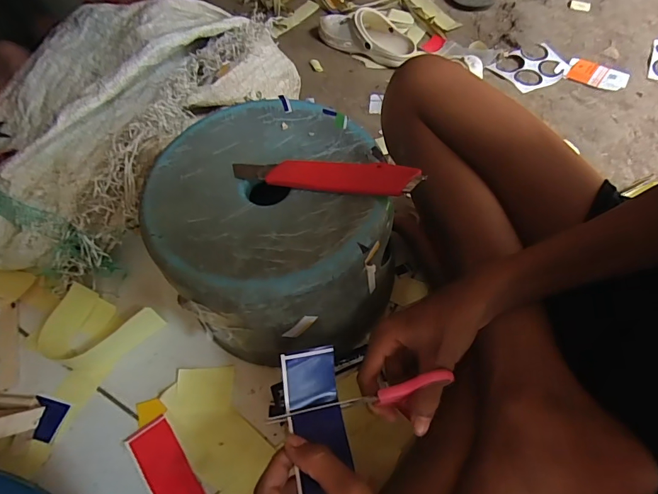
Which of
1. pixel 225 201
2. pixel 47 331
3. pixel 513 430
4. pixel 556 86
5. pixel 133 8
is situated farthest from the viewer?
pixel 556 86

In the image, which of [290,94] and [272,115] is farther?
[290,94]

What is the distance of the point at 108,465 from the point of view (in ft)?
1.396

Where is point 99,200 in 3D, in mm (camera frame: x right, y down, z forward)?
(-262, -54, 496)

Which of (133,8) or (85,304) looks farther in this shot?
(133,8)

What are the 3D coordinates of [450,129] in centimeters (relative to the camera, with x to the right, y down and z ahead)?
(13.7, -13.1, 44.5)

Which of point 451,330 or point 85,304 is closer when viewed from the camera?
point 451,330

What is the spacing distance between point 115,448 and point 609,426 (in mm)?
454

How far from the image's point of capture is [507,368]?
0.344 m

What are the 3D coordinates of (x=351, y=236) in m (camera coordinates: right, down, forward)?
(0.019, -0.009, 0.340)

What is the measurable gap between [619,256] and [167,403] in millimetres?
459

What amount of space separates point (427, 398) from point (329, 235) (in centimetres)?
15.7

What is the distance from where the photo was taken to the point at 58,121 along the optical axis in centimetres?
50.0

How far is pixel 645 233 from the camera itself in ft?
1.037

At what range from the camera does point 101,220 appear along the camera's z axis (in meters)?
0.503

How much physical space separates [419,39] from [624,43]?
0.450 metres

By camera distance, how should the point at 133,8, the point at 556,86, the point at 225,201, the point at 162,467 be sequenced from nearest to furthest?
1. the point at 225,201
2. the point at 162,467
3. the point at 133,8
4. the point at 556,86

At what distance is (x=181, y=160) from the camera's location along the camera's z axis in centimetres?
40.1

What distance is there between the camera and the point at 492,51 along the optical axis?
86.8 centimetres

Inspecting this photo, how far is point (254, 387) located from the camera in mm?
449

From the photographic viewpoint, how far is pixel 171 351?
0.478 meters

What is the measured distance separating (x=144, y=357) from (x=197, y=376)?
67mm

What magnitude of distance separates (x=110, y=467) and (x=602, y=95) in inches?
38.23
